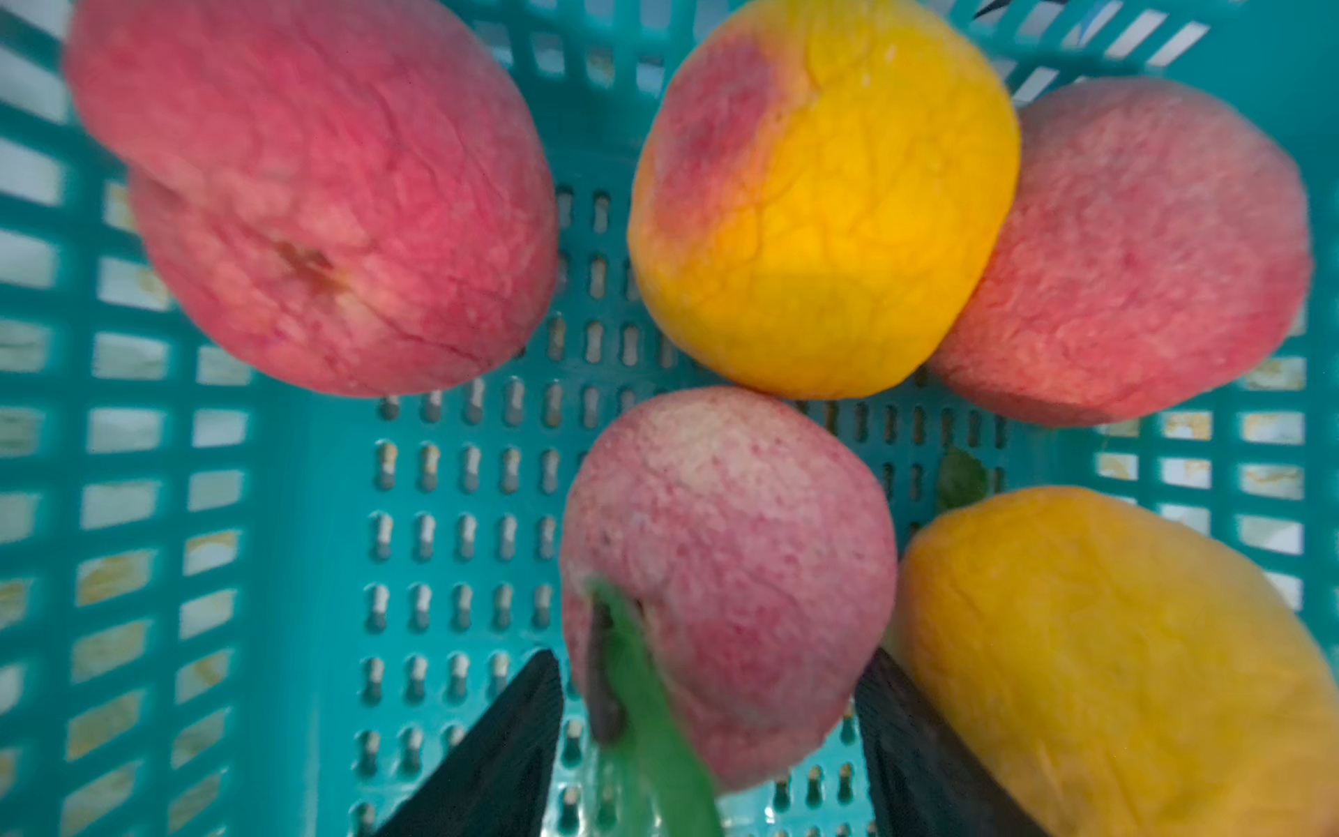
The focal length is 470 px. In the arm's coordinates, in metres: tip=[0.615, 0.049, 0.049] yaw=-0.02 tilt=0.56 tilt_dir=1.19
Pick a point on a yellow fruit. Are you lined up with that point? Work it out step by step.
Yellow fruit: pixel (830, 164)
Spot straight below the gripper: (698, 676)
Offset right in the image: about 0.010 m
Offset up in the image: about 0.081 m
Image right, in the arm's axes = (cos(yaw), sin(yaw)) = (cos(-0.02), sin(-0.02)) = (1.000, -0.020)
Image up, in the arm's axes = (-sin(yaw), cos(yaw)) = (0.020, 1.000)
Move = offset right * image right + offset up * image up = 0.010 * (1.000, -0.020) + 0.081 * (0.020, 1.000) = (0.012, 0.081) m
Target = tip + move = (0.615, 0.049) + (0.012, 0.081) = (0.627, 0.130) m
Distance to move = sqrt(0.012^2 + 0.081^2) = 0.082 m
Lined up (within 0.02 m)? 0.082 >= 0.02, so no
